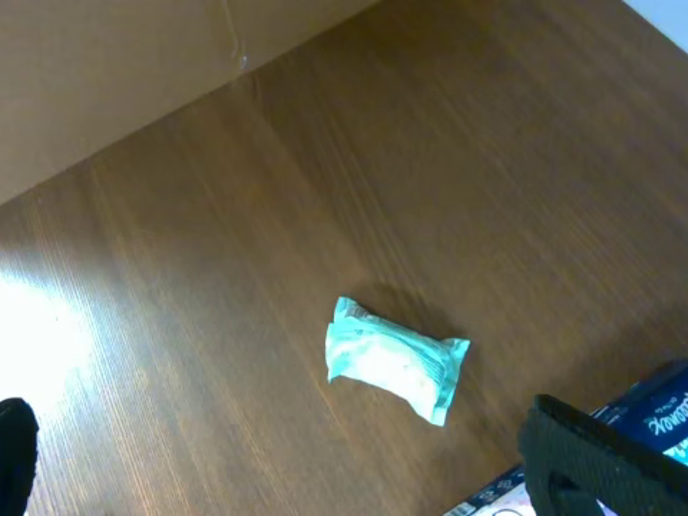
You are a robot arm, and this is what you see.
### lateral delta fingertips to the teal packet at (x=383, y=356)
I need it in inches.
Roughly 2.9 inches right.

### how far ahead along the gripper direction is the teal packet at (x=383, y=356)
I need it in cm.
About 24.4 centimetres.

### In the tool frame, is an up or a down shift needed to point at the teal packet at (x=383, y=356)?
The gripper should go down.

